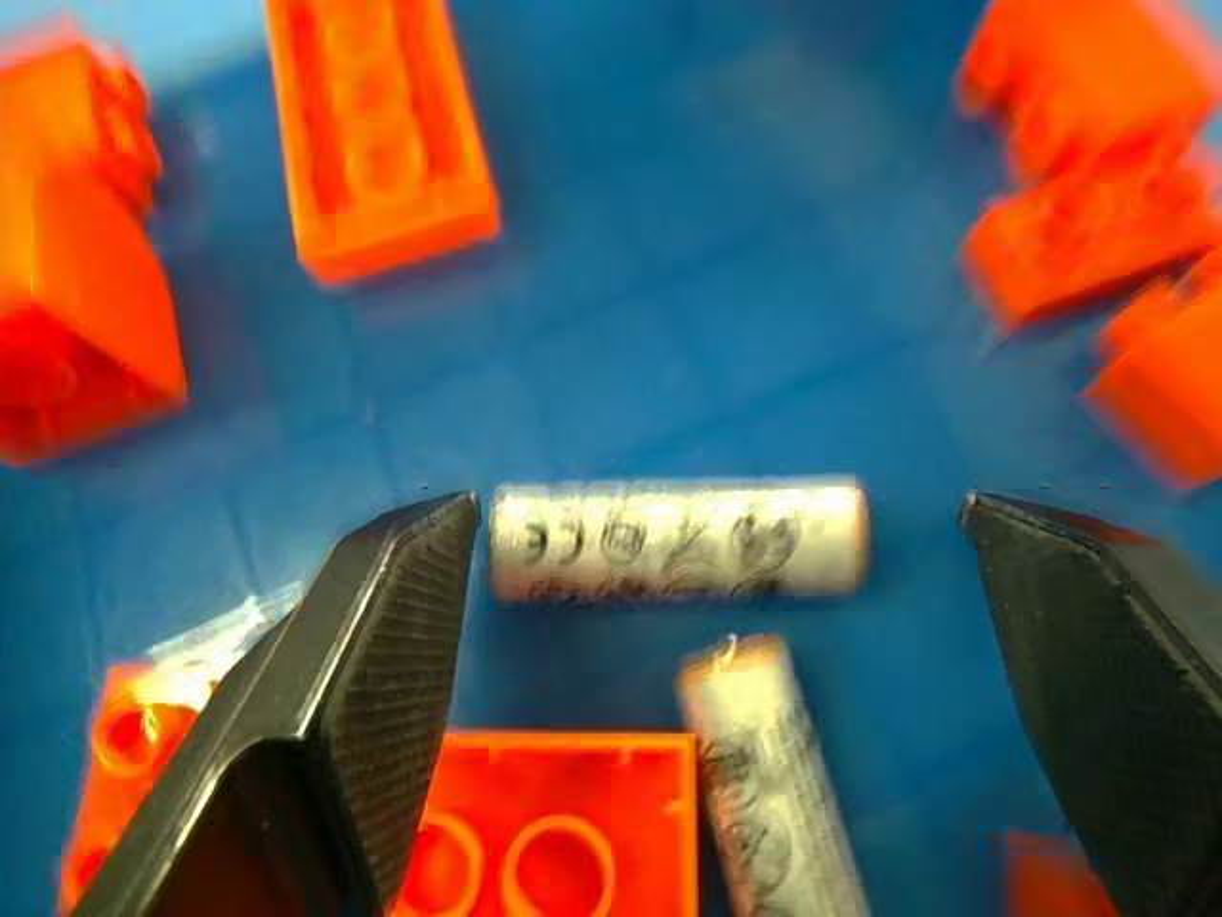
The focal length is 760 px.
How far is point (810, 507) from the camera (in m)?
0.10
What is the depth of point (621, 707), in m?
0.10
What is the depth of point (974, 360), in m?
0.12
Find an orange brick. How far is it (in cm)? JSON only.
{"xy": [556, 820], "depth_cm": 9.0}
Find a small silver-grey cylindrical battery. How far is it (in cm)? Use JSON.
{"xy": [676, 539], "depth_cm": 10.3}
